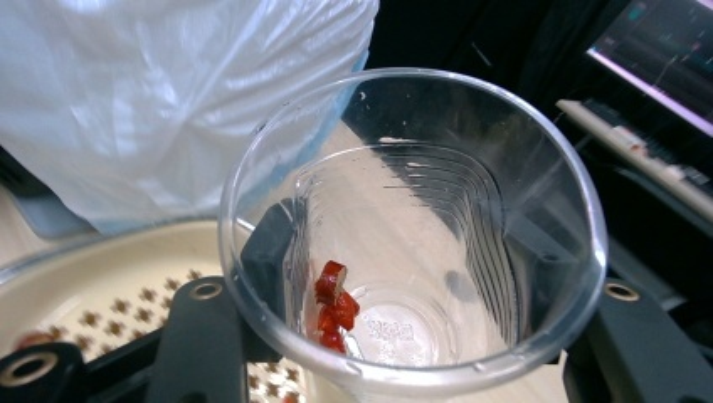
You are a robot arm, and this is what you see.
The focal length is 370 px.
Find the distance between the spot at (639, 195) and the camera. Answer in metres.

0.97 metres.

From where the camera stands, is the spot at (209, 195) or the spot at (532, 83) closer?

That's the spot at (209, 195).

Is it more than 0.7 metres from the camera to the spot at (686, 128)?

Yep

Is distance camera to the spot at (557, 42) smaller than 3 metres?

Yep

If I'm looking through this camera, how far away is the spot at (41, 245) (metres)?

The camera is 0.27 metres from the spot at (41, 245).

